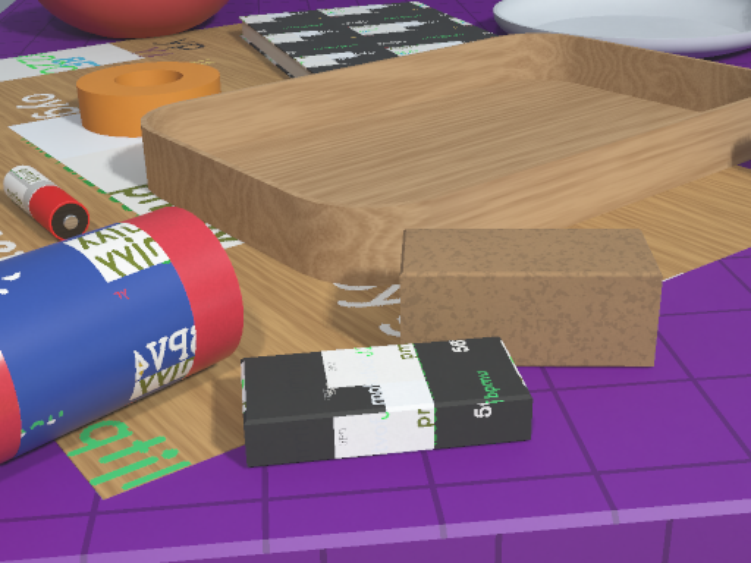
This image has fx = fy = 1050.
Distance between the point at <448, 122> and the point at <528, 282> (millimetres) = 222 millimeters
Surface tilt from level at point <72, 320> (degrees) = 55 deg
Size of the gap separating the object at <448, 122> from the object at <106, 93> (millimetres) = 38 millimeters
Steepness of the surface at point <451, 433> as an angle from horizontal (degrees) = 90 deg
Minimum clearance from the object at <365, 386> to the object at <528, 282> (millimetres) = 5 millimeters
